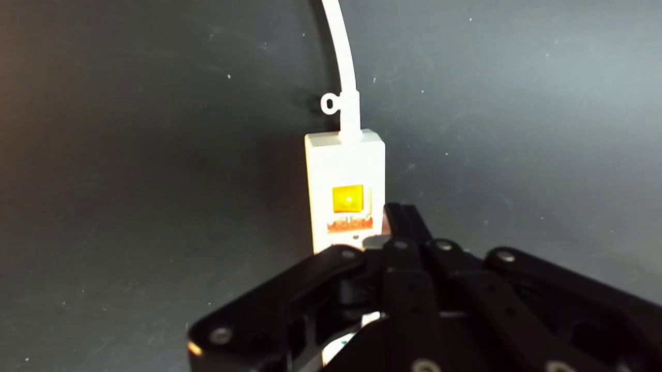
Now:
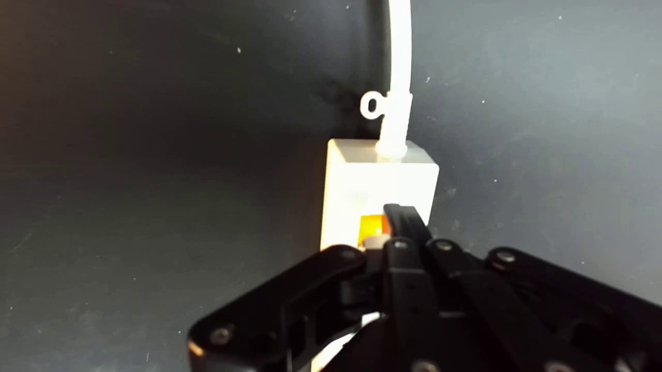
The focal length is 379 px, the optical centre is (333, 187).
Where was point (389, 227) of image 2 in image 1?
moved
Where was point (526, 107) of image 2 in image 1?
[459, 91]
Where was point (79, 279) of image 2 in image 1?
[130, 264]
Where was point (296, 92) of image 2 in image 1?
[275, 101]
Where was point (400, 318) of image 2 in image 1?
on the gripper
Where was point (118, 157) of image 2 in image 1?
[151, 165]
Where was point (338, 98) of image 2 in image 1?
[308, 103]
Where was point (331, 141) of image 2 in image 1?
[306, 136]
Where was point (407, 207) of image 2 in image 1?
moved
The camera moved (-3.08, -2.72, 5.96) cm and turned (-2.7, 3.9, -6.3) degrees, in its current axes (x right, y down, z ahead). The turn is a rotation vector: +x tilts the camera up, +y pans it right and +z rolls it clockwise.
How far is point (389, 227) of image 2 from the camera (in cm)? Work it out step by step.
In image 1: it moved, so can't triangulate
Depth by eye ≈ 15.0 cm
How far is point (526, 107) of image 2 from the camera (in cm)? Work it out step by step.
In image 1: (459, 91)
Lens distortion: small
Without the rotation = (459, 91) rotated by (2.7, -3.9, 6.3) degrees = (443, 87)
Disparity in x = 443 - 526 = -83 px
Pixels from centre = 443 - 333 = 110 px
Depth = (focal length · move right - pixels from centre · move ahead) / disparity = (379 · (-3.08) - 110 · 5.96) / (-83) = (-1167.32 - 655.6) / (-83) = -1822.92 / (-83) = 22.0 cm
